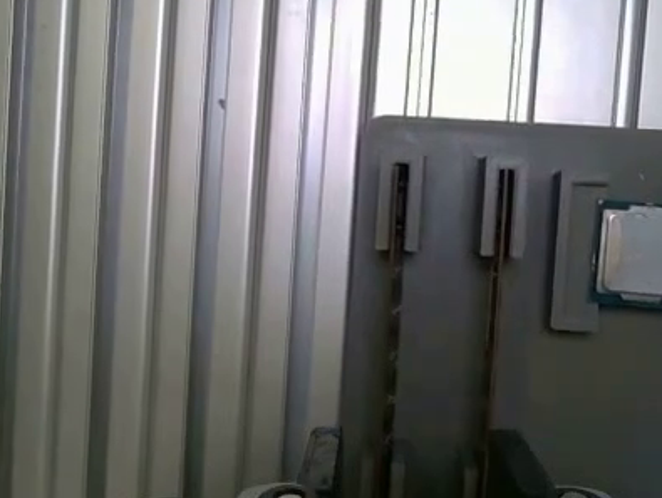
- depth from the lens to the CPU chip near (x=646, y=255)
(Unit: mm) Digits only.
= 223
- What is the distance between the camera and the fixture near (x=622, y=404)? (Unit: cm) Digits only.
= 24
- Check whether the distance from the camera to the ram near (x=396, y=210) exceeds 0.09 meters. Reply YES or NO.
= YES.
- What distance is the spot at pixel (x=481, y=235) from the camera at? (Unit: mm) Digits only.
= 239
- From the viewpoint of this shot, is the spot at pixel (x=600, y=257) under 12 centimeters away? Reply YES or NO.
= NO.
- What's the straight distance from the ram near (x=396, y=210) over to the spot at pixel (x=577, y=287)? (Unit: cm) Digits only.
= 7
